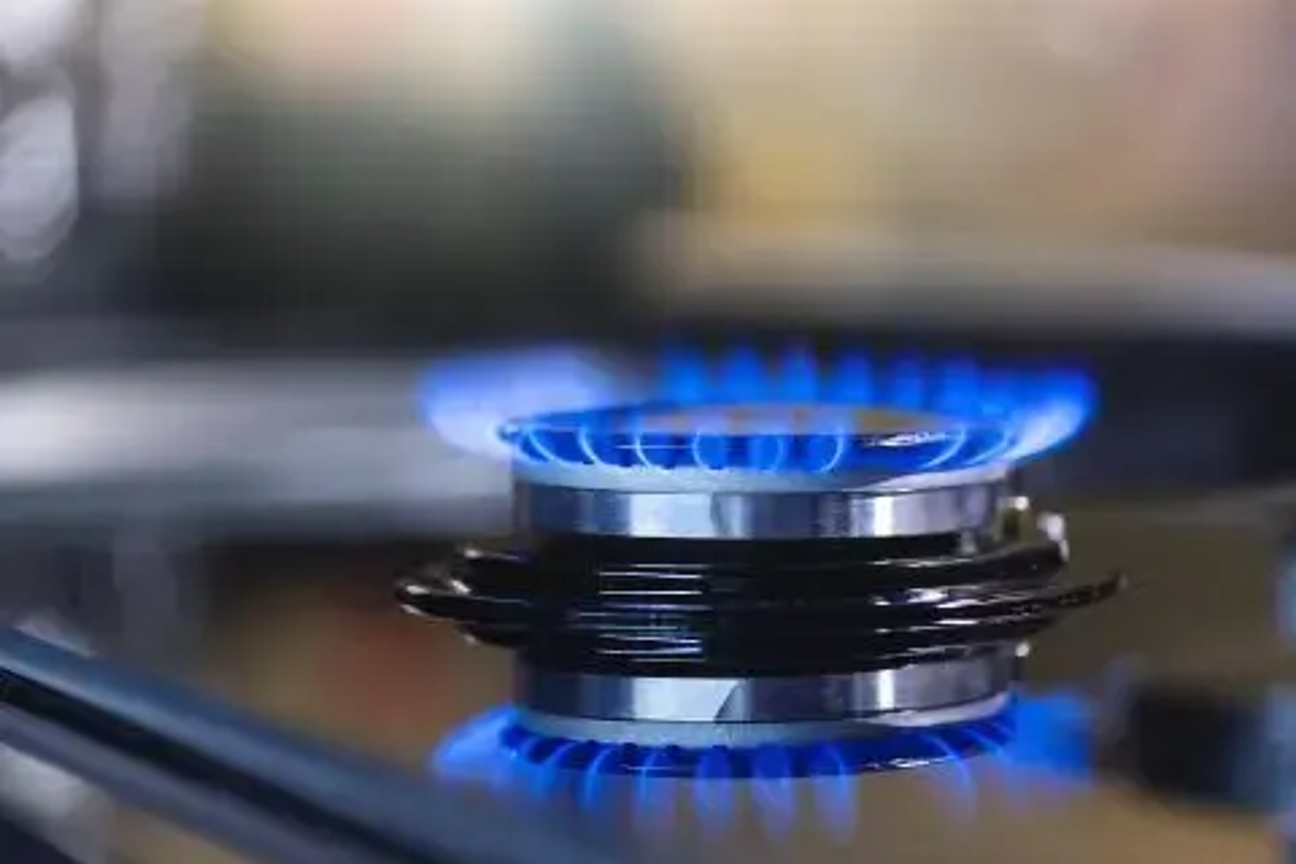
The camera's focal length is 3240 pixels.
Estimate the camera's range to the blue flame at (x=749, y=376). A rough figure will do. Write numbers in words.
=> Forty-eight centimetres
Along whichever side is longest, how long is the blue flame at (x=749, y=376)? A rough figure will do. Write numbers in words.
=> Ten centimetres
